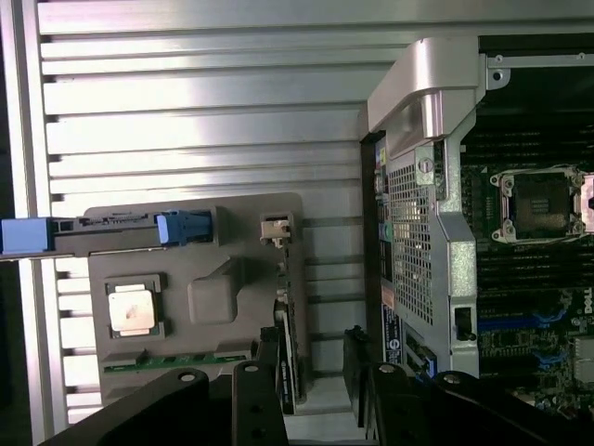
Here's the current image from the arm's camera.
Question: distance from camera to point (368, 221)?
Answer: Somewhere near 36.3cm.

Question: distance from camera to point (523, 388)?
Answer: Somewhere near 36.9cm.

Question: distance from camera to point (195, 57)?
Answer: Somewhere near 37.2cm.

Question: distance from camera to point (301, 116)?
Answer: Somewhere near 37.6cm.

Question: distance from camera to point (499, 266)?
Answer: Somewhere near 36.5cm.

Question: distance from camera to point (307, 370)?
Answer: Somewhere near 38.2cm.

